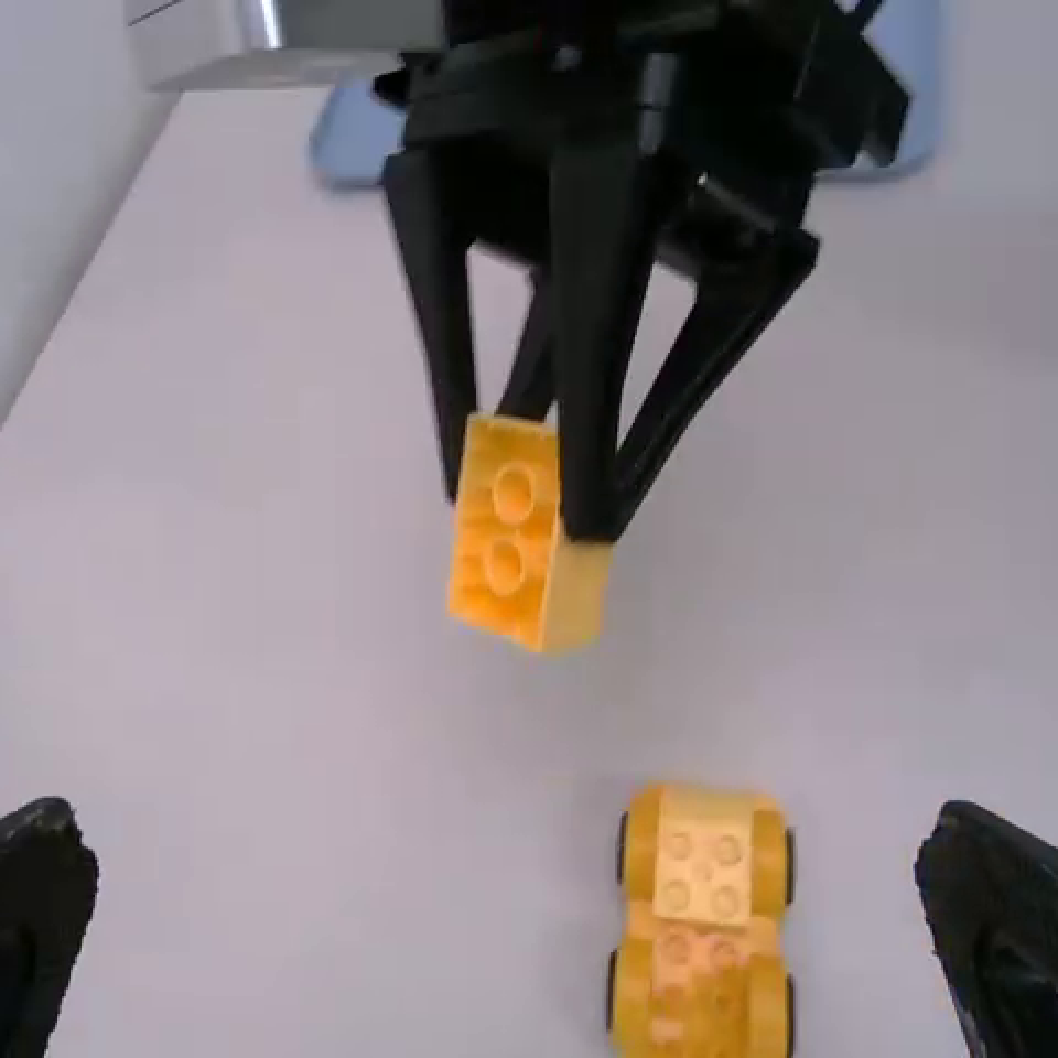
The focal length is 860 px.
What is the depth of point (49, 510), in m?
0.482
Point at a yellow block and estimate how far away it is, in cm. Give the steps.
Location: (527, 585)
Edge pixels: (522, 645), (544, 426)
Size in pixels = sqrt((544 - 522)**2 + (645 - 426)**2) = 220 px
Actual size ~ 4.8 cm
Depth = focal length * actual size / size in pixels = 860 * 4.8 / 220 = 18.8 cm
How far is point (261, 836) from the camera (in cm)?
36.8
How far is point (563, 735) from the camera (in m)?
0.361
